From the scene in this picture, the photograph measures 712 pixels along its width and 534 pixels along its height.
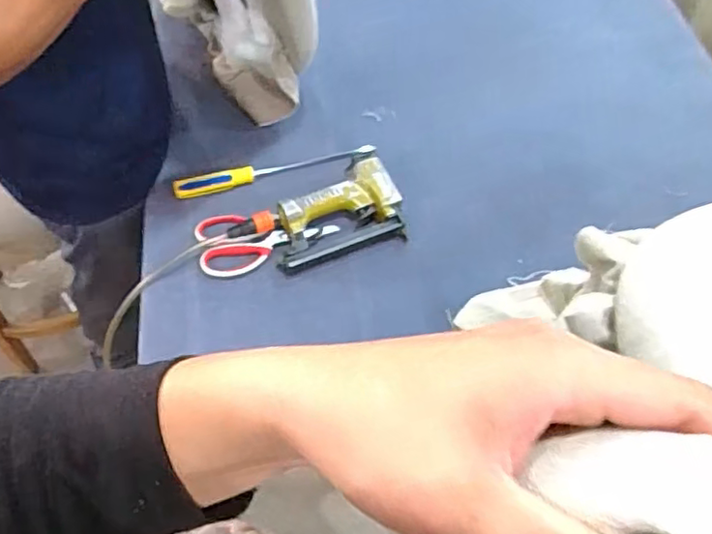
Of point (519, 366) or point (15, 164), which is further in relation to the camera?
point (15, 164)

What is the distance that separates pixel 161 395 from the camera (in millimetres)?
254

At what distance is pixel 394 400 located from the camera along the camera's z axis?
20.4cm

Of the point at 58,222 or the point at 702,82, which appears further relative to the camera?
the point at 702,82

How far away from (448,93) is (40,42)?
665 mm

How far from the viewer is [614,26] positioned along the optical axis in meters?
1.149

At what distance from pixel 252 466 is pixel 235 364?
0.043m

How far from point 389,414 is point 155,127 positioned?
68.4cm

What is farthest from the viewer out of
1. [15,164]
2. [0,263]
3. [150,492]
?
[0,263]

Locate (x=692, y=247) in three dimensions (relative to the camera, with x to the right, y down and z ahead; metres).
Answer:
(0.365, -0.022, 0.715)

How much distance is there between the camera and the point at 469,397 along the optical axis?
0.662 ft

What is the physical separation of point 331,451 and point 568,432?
7.9 centimetres

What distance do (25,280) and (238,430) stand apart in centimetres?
160.4

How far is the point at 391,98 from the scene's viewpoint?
1.034 metres

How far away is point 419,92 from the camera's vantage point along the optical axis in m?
1.056

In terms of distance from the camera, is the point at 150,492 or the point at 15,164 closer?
the point at 150,492

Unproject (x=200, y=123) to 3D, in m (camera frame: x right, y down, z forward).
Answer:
(-0.245, -0.226, 0.979)

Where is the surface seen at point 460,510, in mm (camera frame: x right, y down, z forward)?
(31, 72, 190)

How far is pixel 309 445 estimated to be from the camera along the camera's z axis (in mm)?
215

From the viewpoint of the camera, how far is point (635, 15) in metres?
1.172

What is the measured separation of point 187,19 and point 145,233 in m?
0.420

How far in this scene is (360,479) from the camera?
0.205 metres

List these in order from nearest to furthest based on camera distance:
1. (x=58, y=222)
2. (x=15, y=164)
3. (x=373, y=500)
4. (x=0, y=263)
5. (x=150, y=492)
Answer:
(x=373, y=500) → (x=150, y=492) → (x=15, y=164) → (x=58, y=222) → (x=0, y=263)
